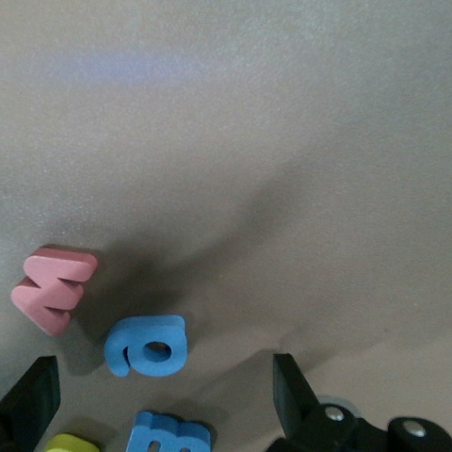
Is a leftward sweep from the image centre the one that risks meeting the pink letter @ (x=51, y=291)?
Answer: Yes.
Would moving the pink letter @ (x=51, y=291) leftward in the camera view bring it horizontally closer to the blue letter @ (x=135, y=338)?
Answer: No.
